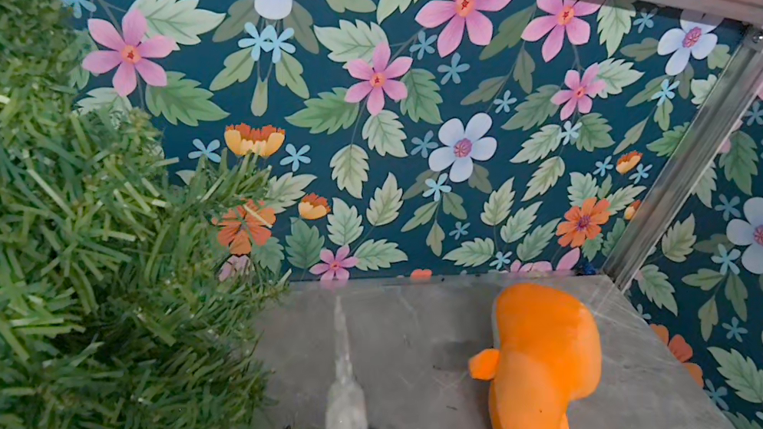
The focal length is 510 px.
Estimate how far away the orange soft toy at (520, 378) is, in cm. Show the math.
Real size ≈ 11.5 cm
Edge pixels: (470, 360), (577, 399)
Size in pixels = √((577 - 470)² + (399 - 360)²) = 114 px
Depth = focal length · real size / size in pixels = 510 · 11.5 / 114 = 51.4 cm
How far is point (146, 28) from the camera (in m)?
0.45
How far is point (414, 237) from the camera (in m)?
0.67
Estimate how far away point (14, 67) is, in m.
0.15
